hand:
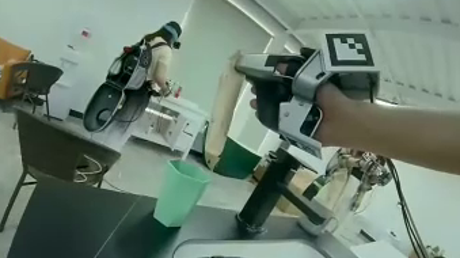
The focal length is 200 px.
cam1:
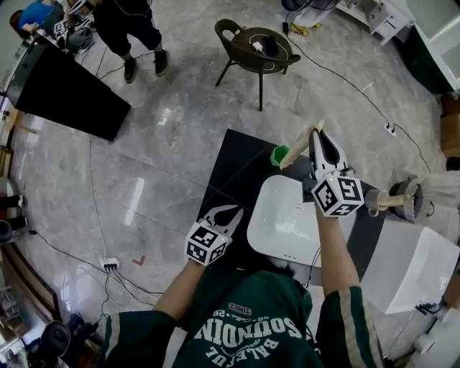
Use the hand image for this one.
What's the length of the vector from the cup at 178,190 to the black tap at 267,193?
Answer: About 20.0cm apart.
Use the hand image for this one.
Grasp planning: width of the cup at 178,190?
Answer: I'd say 5.9cm.
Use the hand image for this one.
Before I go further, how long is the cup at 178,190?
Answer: Roughly 10.8cm at its longest.
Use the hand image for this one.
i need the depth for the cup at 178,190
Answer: It's 29.0cm away.
